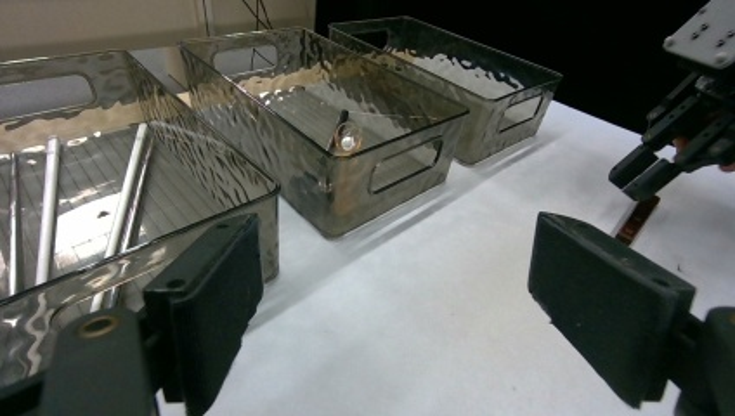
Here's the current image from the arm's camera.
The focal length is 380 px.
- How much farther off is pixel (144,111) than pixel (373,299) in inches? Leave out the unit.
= 4.3
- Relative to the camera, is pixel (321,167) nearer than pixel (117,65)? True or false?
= True
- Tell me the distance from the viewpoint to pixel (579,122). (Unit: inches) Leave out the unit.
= 20.6
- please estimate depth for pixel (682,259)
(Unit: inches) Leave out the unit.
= 12.9
